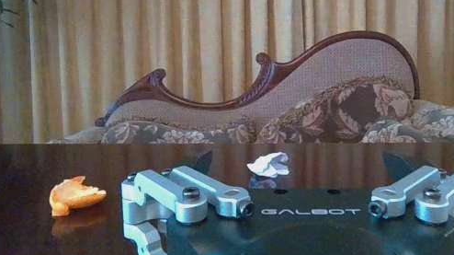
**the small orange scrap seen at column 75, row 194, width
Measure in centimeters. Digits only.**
5.4

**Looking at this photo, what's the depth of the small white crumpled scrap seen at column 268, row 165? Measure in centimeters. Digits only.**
52.7

